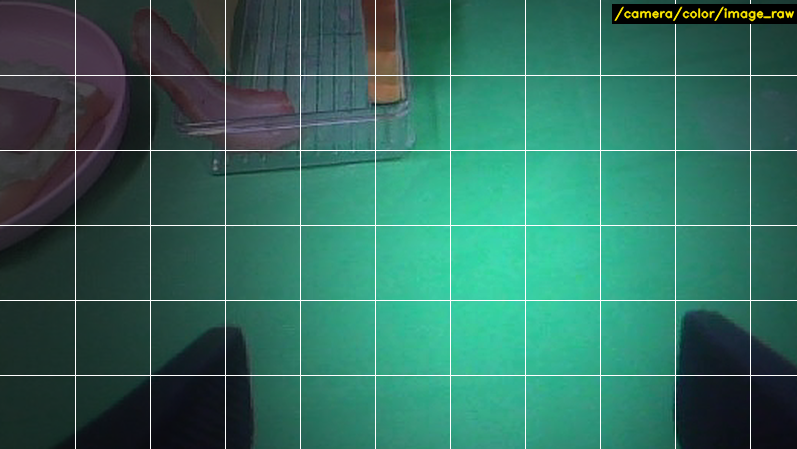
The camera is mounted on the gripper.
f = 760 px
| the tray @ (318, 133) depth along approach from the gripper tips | 32.8 cm. |
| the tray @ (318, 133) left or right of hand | Left. |
